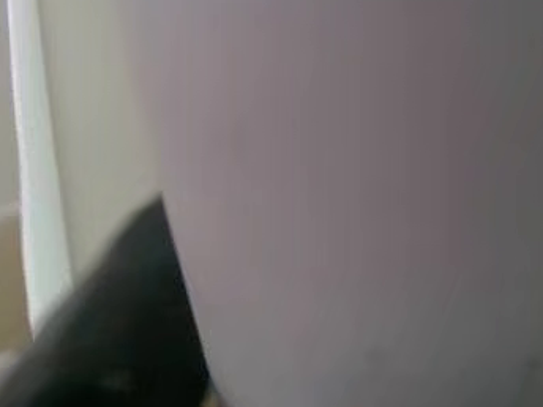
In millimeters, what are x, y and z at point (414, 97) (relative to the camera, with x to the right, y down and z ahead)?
(11, -8, 47)

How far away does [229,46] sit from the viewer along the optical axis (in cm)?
5.2

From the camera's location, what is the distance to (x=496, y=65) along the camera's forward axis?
0.145ft

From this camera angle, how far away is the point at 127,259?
0.07 meters

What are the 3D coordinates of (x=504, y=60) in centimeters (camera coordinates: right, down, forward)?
(1.7, -1.0, 4.4)

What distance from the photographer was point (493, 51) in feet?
0.14

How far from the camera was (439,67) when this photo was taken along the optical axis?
0.150 feet

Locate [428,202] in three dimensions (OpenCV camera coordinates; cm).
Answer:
(1.3, 0.0, 5.2)

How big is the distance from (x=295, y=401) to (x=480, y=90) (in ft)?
0.10

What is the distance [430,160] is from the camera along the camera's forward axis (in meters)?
0.05

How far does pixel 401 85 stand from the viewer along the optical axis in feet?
0.15

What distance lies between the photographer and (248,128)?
55mm

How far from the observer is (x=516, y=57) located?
0.04m
